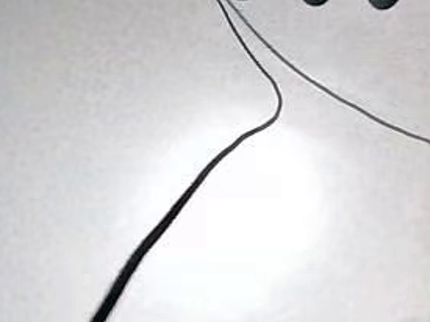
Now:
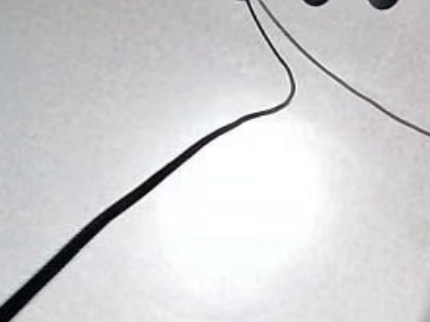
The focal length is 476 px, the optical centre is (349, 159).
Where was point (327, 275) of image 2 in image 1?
[324, 279]
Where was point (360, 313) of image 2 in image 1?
[359, 313]
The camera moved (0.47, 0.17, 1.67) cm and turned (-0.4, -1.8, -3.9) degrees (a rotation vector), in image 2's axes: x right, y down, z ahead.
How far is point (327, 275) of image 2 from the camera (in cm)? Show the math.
Same point in image 1: (324, 279)
Lens distortion: small
Without the rotation = (324, 279) rotated by (0.4, 1.8, 3.9) degrees = (331, 274)
Disparity in x = 331 - 327 = 4 px, too small to triangulate
Depth ≈ 58.7 cm
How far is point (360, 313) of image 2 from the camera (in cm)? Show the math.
Same point in image 1: (359, 313)
Lens distortion: small
Without the rotation = (359, 313) rotated by (0.4, 1.8, 3.9) degrees = (364, 310)
Disparity in x = 364 - 360 = 4 px, too small to triangulate
Depth ≈ 56.8 cm
